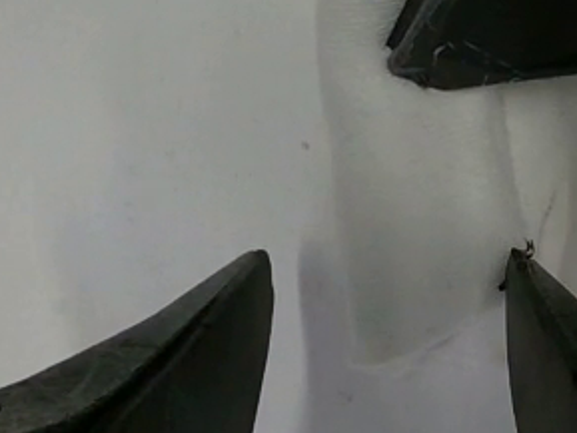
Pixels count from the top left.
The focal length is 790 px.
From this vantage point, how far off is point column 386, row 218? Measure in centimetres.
About 16.8 centimetres from the camera.
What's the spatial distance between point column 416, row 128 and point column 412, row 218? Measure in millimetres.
Close to 20 millimetres.
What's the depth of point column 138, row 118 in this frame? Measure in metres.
Roughly 0.171 metres from the viewpoint.
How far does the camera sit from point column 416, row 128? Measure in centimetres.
Its depth is about 15.8 centimetres.
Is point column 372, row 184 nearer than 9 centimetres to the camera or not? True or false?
false
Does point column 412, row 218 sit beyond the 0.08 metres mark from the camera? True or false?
true
